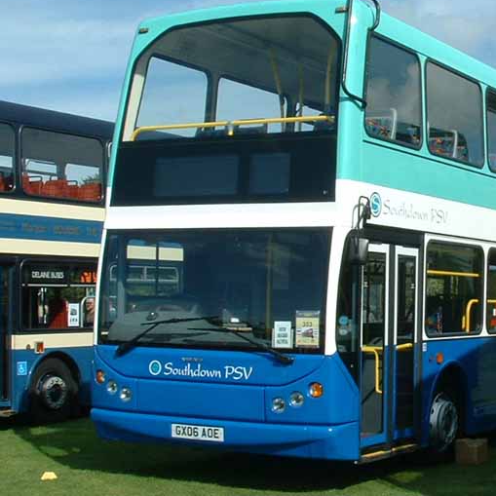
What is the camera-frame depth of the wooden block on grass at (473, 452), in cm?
1325.8
